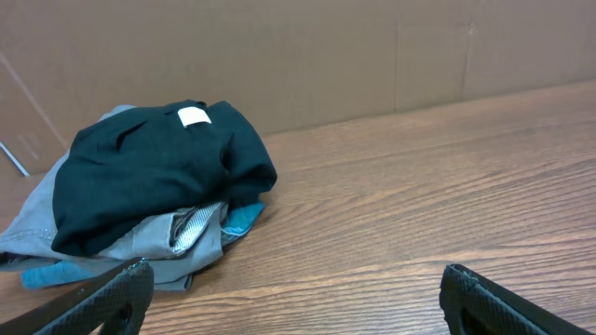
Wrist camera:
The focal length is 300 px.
The axial distance from the jaws to the black cloth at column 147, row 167 is 20 centimetres.
Measured against the claw, the black cloth lies left.
